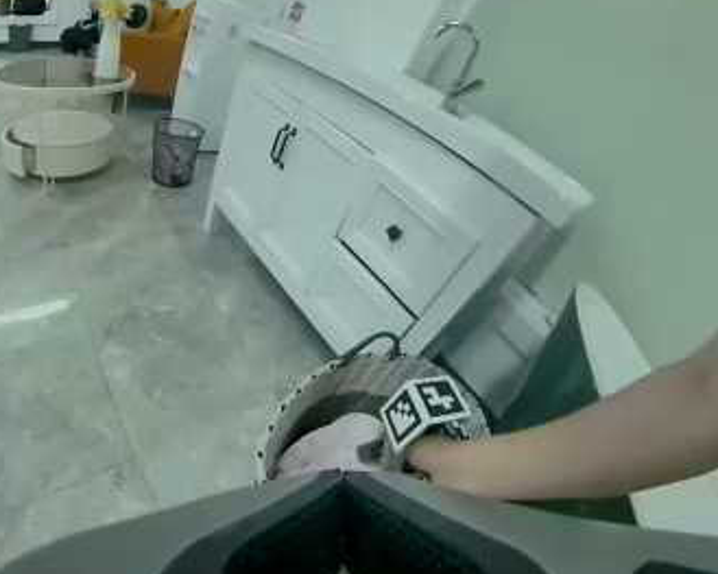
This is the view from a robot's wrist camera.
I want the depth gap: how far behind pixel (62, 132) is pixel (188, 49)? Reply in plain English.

Relative to pixel (62, 132), pixel (188, 49) is further back by 16.4 inches.

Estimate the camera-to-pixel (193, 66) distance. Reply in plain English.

From the lens, pixel (193, 66) is about 60.7 inches away.

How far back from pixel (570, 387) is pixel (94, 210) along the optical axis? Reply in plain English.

The difference in camera distance, pixel (94, 210) minus pixel (570, 387), is 27.2 inches.

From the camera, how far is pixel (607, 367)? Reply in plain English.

The distance between the lens and pixel (607, 367) is 29.0 inches.

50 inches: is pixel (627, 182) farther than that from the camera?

no

